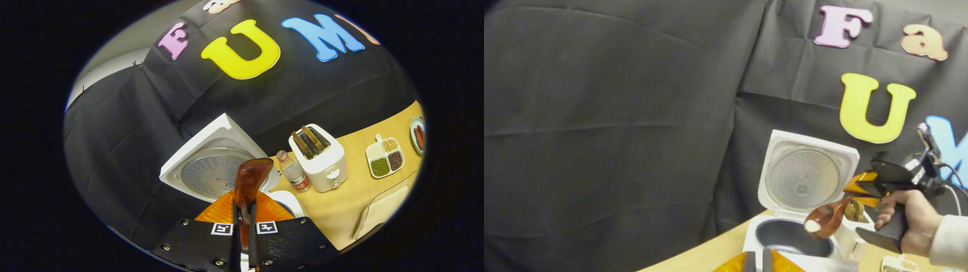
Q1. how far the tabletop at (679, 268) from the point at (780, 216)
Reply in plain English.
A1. It comes to 34.2 cm.

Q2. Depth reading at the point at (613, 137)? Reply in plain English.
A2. The point at (613, 137) sits about 72.8 cm away.

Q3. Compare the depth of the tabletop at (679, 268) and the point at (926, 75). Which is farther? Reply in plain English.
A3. That's the point at (926, 75).

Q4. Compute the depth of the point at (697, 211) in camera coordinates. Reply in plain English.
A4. 110.2 cm or so.

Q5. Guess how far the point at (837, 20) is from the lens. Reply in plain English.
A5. It's 95.7 cm away.

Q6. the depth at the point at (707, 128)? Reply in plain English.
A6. 106.7 cm or so.

